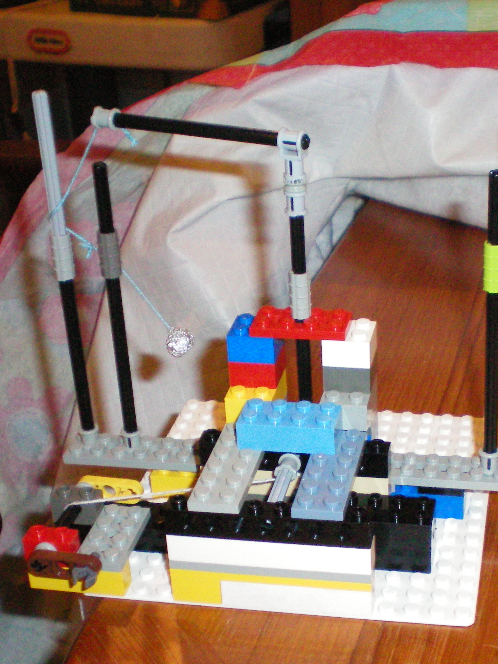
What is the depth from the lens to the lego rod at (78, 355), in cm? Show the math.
Edges: (66, 281), (87, 431)
Physical size across the view ≈ 5.3 cm
Size in the image = √((87 - 66)² + (431 - 281)²) = 151 px
Focal length ≈ 1210 px
Depth = focal length · physical size / size in the image = 1210 · 5.3 / 151 = 42.5 cm
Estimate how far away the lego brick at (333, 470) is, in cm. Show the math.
Edges: (341, 429), (315, 519)
Physical size across the view ≈ 3.0 cm
Size in the image = √((341 - 315)² + (519 - 429)²) = 94 px
Depth = focal length · physical size / size in the image = 1210 · 3.0 / 94 = 38.6 cm
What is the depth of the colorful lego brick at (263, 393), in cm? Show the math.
Edges: (225, 408), (286, 379)
Physical size across the view ≈ 2.4 cm
Size in the image = √((286 - 225)² + (408 - 379)²) = 68 px
Depth = focal length · physical size / size in the image = 1210 · 2.4 / 68 = 42.7 cm
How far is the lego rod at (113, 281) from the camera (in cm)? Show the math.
Edges: (99, 160), (128, 434)
Physical size across the view ≈ 9.4 cm
Size in the image = √((128 - 99)² + (434 - 160)²) = 276 px
Depth = focal length · physical size / size in the image = 1210 · 9.4 / 276 = 41.2 cm
